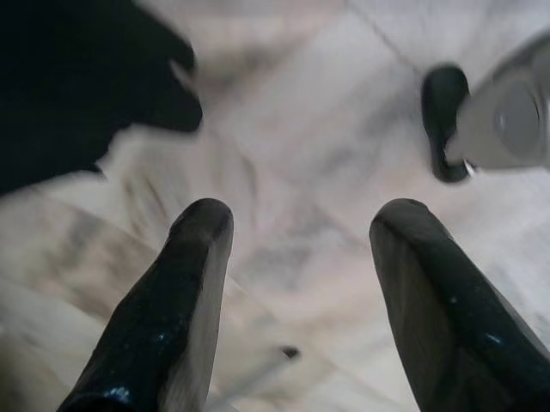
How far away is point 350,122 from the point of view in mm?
594

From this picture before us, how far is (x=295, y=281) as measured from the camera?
72.0 centimetres

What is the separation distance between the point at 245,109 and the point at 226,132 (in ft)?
0.186

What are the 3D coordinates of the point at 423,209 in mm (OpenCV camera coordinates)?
(38, 0, 90)

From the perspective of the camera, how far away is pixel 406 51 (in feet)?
1.780

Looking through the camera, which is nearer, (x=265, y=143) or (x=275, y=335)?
(x=265, y=143)

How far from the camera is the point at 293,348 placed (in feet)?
2.573

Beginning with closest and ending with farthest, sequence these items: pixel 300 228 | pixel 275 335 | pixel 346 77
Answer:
1. pixel 346 77
2. pixel 300 228
3. pixel 275 335

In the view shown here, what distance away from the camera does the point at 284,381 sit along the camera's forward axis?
0.828 m

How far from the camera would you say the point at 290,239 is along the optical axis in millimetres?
690

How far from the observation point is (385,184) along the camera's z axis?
2.021ft

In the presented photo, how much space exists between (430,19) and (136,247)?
28.86 inches

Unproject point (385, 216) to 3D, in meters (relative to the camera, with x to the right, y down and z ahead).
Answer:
(0.029, 0.002, 0.092)

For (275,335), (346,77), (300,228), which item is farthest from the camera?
(275,335)

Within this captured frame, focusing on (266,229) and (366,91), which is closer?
(366,91)

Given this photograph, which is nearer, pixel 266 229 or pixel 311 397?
pixel 266 229

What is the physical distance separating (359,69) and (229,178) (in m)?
0.303

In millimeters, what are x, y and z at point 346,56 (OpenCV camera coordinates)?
(114, -248, 562)

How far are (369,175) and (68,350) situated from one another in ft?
3.077

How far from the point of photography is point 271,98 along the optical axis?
60.7 cm

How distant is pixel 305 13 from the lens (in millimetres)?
553

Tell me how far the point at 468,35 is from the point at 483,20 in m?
0.026

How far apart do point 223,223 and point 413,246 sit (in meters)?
0.048
